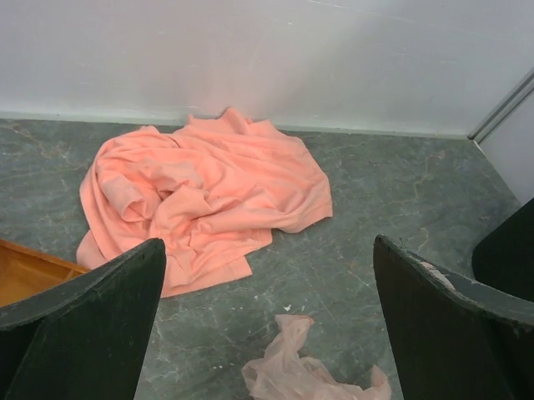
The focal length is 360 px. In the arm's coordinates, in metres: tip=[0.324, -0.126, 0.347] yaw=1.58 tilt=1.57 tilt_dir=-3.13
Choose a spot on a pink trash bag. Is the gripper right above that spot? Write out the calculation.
Pink trash bag: at (285, 377)
Where the gripper would land: below the image
Gap right in the image ≈ 0.074 m
Gap up in the image ≈ 0.004 m
Image right, in the arm's axes = (cos(yaw), sin(yaw)) = (cos(1.58), sin(1.58)) = (-0.009, 1.000)
Image up, in the arm's axes = (-sin(yaw), cos(yaw)) = (-1.000, -0.009)
Move = gap right * image right + gap up * image up = 0.074 * (-0.009, 1.000) + 0.004 * (-1.000, -0.009) = (-0.005, 0.074) m
Target = tip + move = (0.324, -0.126) + (-0.005, 0.074) = (0.319, -0.052) m
Distance to move = sqrt((-0.005)^2 + 0.074^2) = 0.074 m
Lined up (within 0.02 m)? 0.074 >= 0.02, so no
